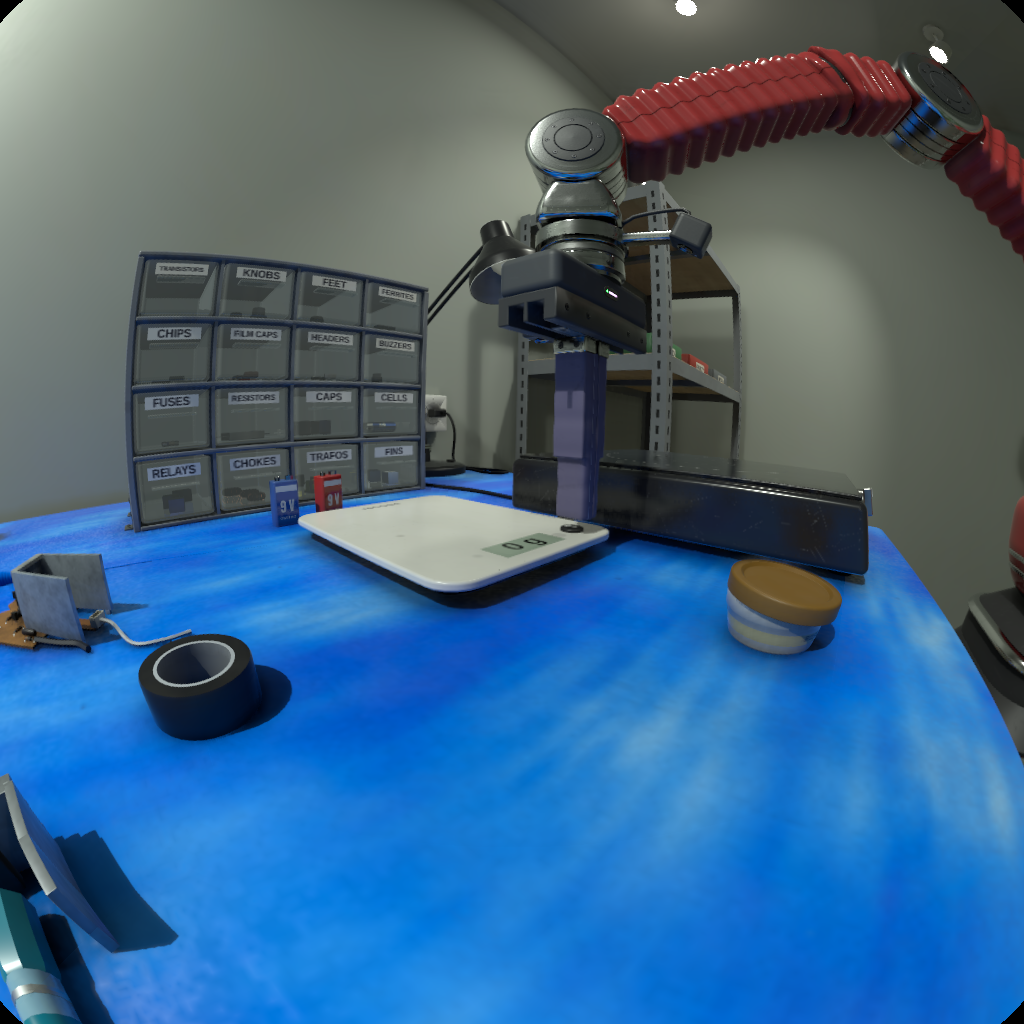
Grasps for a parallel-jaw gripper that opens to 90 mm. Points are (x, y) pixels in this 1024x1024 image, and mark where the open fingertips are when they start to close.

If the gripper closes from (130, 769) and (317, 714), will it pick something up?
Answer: No

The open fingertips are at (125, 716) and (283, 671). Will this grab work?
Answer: Yes

